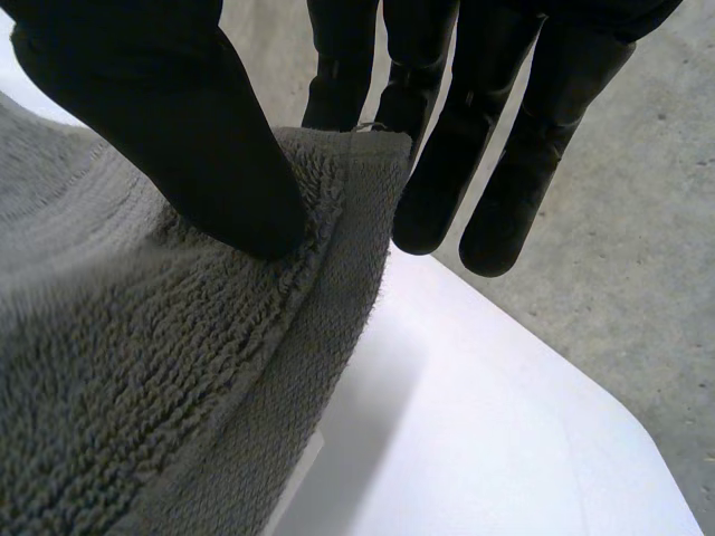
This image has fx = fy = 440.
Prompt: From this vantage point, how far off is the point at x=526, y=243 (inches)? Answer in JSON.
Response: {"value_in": 19.0}

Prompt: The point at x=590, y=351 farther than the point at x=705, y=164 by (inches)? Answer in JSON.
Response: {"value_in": 2.7}

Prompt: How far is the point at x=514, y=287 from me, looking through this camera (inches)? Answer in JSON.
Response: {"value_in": 19.5}

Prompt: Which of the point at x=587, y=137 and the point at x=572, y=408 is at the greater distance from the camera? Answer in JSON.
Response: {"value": "point at x=587, y=137"}

